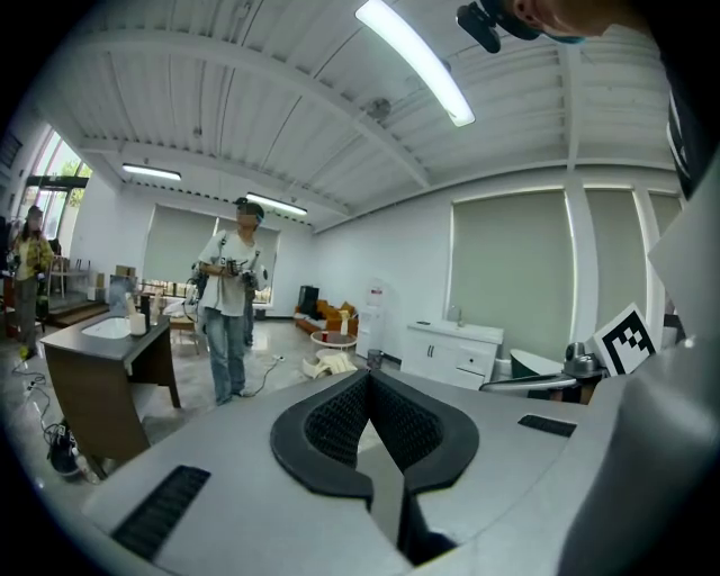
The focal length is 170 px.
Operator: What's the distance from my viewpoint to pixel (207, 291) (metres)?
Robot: Around 0.990 m
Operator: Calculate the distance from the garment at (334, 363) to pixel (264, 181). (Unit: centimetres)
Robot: Around 308.3 cm
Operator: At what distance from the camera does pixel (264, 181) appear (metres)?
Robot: Around 2.330 m
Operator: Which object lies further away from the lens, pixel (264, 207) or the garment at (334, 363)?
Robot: Pixel (264, 207)
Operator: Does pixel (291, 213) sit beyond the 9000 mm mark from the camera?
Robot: No
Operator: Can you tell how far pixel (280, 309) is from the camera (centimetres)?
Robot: Around 430.5 cm
